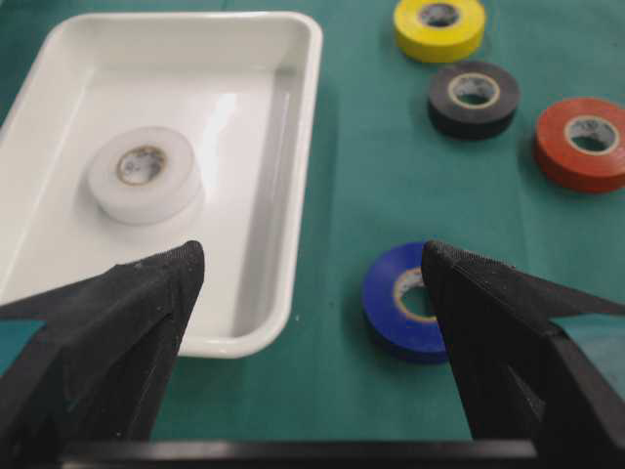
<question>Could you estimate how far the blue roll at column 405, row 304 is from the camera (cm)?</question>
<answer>38.4 centimetres</answer>
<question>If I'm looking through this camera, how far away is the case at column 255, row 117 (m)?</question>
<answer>0.493 metres</answer>
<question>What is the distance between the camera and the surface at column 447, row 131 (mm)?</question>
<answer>464 millimetres</answer>
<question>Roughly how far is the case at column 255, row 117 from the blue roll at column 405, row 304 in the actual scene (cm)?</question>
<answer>20.1 centimetres</answer>
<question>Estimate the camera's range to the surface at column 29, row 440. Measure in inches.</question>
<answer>3.4 inches</answer>
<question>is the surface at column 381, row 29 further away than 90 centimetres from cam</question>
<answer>nope</answer>
